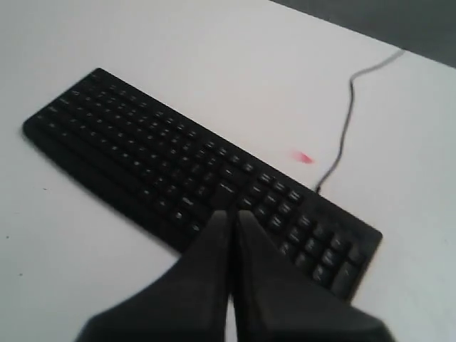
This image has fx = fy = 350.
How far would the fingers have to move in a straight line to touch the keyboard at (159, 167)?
About 304 mm from the keyboard at (159, 167).
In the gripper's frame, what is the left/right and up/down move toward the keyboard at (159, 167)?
Go 78 mm to the left and 81 mm down.
